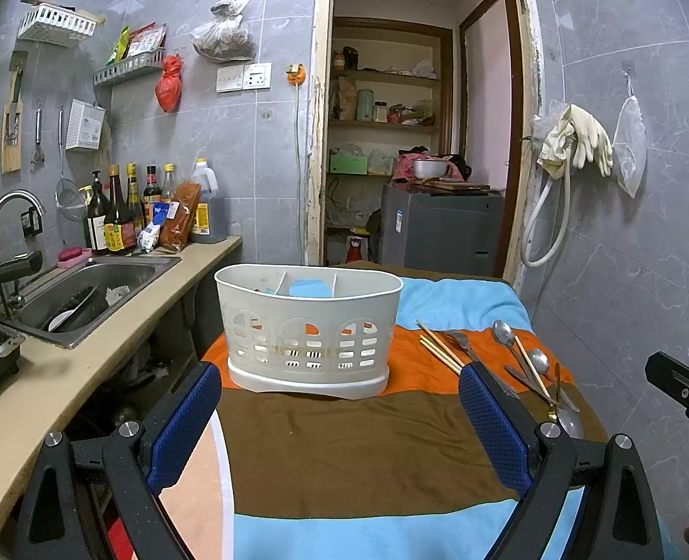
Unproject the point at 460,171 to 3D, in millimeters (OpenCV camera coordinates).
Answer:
(737, -687, 1747)

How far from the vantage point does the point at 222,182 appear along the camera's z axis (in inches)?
33.52

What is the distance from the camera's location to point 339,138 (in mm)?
2011

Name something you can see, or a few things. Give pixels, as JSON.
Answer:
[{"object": "sink", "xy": [88, 293]}]

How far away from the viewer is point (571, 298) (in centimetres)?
78.3

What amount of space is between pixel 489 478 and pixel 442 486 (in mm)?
46

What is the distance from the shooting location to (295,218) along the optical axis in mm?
902

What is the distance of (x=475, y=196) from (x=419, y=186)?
0.294m

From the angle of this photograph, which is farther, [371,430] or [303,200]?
[303,200]

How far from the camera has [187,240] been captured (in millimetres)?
834

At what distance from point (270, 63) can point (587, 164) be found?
1.010 meters

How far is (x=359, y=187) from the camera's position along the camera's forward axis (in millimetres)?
2049

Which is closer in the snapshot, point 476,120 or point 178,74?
point 178,74

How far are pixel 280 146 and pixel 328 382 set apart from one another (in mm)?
736

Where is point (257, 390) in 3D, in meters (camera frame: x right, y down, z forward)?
(-0.097, 0.123, 0.314)

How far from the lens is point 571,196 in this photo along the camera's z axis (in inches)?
30.27

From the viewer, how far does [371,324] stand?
0.287 m

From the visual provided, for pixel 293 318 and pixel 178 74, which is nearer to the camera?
pixel 293 318
